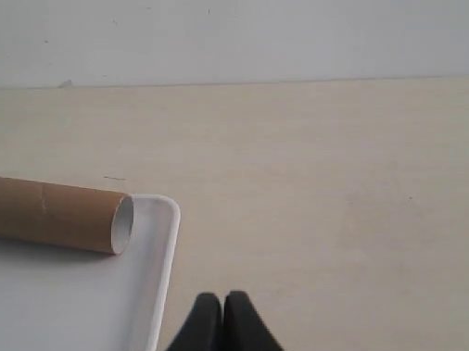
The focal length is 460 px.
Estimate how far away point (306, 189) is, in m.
0.446
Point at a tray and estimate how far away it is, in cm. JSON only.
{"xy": [52, 324], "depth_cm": 32.2}
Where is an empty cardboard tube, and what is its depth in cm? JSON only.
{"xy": [24, 209], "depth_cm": 35.9}
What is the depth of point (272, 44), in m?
0.625
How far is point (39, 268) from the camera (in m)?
0.367
